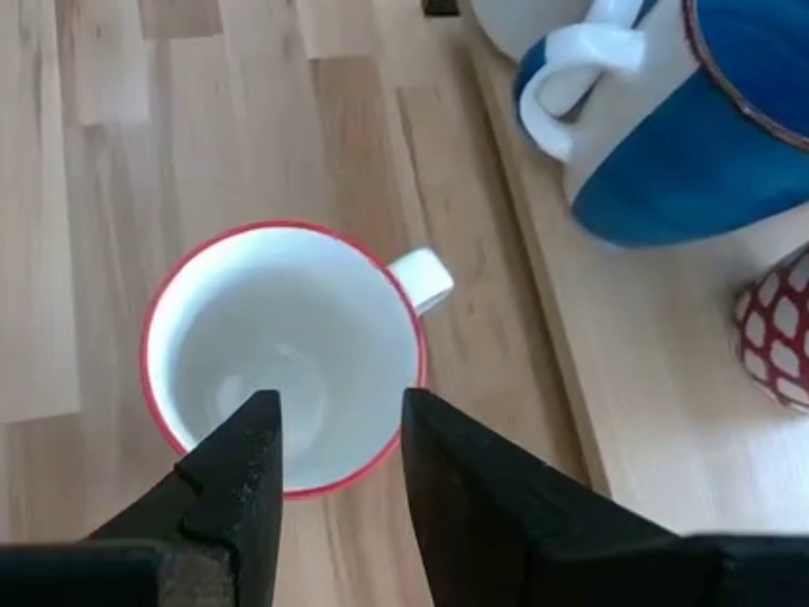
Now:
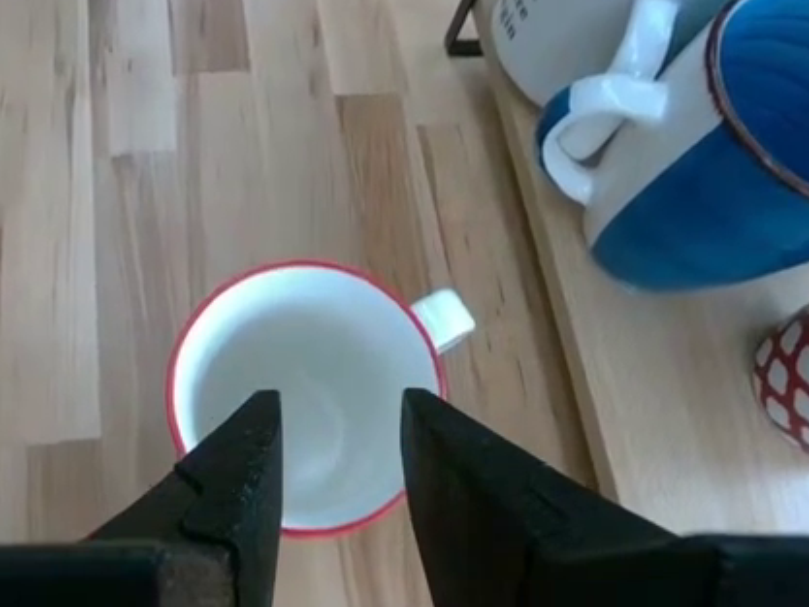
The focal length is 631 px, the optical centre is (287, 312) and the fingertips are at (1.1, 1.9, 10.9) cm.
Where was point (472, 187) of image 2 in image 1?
[450, 149]
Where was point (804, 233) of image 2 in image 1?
[781, 180]
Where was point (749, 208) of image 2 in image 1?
[727, 157]
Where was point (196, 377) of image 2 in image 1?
[172, 345]
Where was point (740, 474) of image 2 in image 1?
[719, 430]
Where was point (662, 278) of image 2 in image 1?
[641, 234]
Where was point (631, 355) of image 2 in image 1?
[612, 314]
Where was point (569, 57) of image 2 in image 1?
[547, 14]
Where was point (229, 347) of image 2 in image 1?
[205, 313]
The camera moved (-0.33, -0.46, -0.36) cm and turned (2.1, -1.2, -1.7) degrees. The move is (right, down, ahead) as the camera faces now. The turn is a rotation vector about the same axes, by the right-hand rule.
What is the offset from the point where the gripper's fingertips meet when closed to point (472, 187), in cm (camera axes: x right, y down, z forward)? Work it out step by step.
Same point in image 1: (450, 149)
Lens distortion: small
Corrected for the turn = (450, 149) rotated by (-2.1, 1.2, 1.7) degrees = (467, 178)
Parallax in y = 178 − 187 = -9 px, too small to triangulate
Depth by eye ≈ 34.0 cm
Right of the camera = (x − centre x) × depth / focal length = (472 − 287) × 34.0 / 631 = 10.0 cm
Down from the camera = (y − centre y) × depth / focal length = (187 − 312) × 34.0 / 631 = -6.7 cm
From the fingertips = (right, down, depth) − fingertips = (10.0, -6.7, 34.0) − (1.1, 1.9, 10.9) = (8.9, -8.6, 23.1) cm
Is that point where the fingertips would close? no
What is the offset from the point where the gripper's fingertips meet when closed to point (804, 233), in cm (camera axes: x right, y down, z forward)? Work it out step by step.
Same point in image 1: (781, 180)
Lens distortion: small, but the shift is too small to rely on once the turn is undone
Depth by eye ≈ 19.2 cm
Right of the camera ≈ 15.9 cm
Down from the camera ≈ -2.4 cm
From the fingertips = (right, down, depth) − fingertips = (15.9, -2.4, 19.2) − (1.1, 1.9, 10.9) = (14.8, -4.3, 8.3) cm
Is that point where the fingertips would close? no
